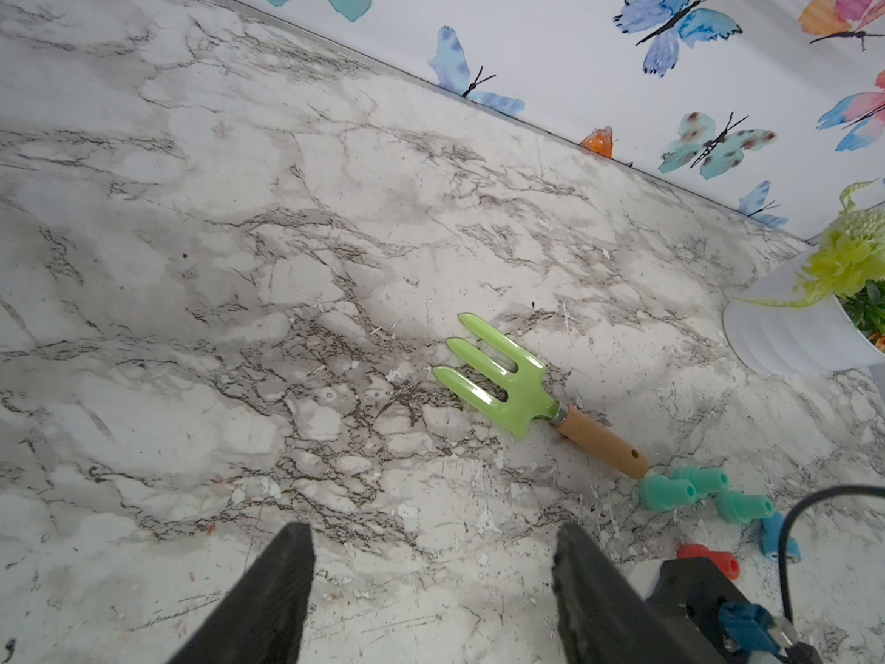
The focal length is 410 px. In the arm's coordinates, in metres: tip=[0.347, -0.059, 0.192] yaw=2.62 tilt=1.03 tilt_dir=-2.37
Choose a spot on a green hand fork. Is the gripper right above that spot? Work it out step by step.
Green hand fork: pixel (526, 404)
Spot straight below the gripper: (302, 542)
Error right in the image ≈ 0.163 m
Error up in the image ≈ 0.092 m
Image right, in the arm's axes = (cos(yaw), sin(yaw)) = (cos(2.62), sin(2.62)) = (-0.867, 0.498)
Image up, in the arm's axes = (-sin(yaw), cos(yaw)) = (-0.498, -0.867)
Move = error right × image right + error up × image up = 0.163 × (-0.867, 0.498) + 0.092 × (-0.498, -0.867) = (-0.187, 0.001) m
Goal = tip + move = (0.347, -0.059) + (-0.187, 0.001) = (0.160, -0.058) m
Distance to move = √((-0.187)² + 0.001²) = 0.187 m
Lined up (within 0.02 m)? 0.187 ≥ 0.02, so no
